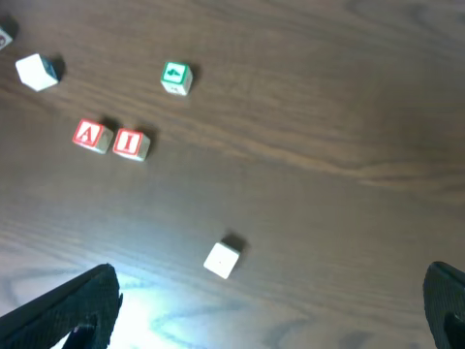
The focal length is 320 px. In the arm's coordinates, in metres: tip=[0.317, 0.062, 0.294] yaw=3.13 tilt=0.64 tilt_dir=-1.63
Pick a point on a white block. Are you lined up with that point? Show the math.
White block: pixel (35, 69)
Spot straight below the gripper: (259, 253)
Offset right in the image ≈ -0.287 m
Offset up in the image ≈ 0.225 m
Image right, in the arm's axes = (cos(yaw), sin(yaw)) = (cos(3.13), sin(3.13)) = (-1.000, 0.012)
Image up, in the arm's axes = (-sin(yaw), cos(yaw)) = (-0.012, -1.000)
Move = offset right * image right + offset up * image up = -0.287 * (-1.000, 0.012) + 0.225 * (-0.012, -1.000) = (0.284, -0.228) m
Target = tip + move = (0.317, 0.062) + (0.284, -0.228) = (0.601, -0.166) m
Length of the move = sqrt(0.284^2 + (-0.228)^2) = 0.364 m
Lined up (within 0.02 m)? 0.364 >= 0.02, so no
